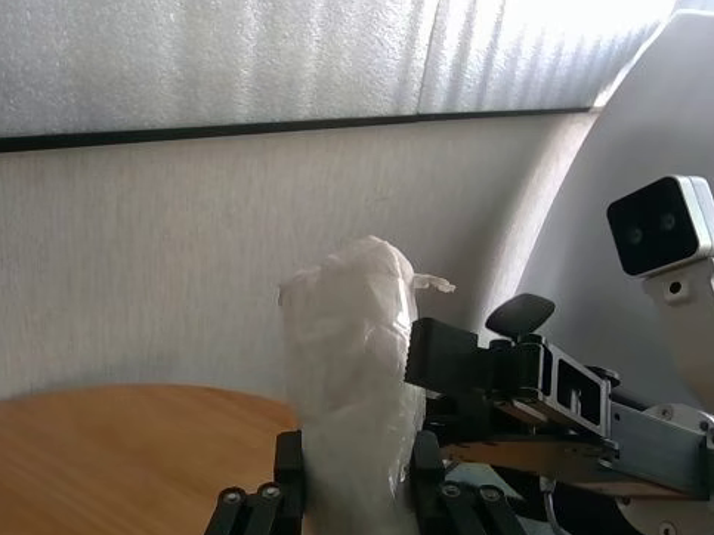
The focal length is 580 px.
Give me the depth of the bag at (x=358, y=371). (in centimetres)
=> 16.6 centimetres.
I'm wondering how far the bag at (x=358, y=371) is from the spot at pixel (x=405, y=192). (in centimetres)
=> 77.1 centimetres.
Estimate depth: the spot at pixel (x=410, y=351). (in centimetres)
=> 16.0 centimetres.
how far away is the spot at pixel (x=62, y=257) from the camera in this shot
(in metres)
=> 0.513 metres.
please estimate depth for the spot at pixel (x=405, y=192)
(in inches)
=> 36.2 inches.
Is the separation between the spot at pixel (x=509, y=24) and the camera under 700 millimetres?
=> No.
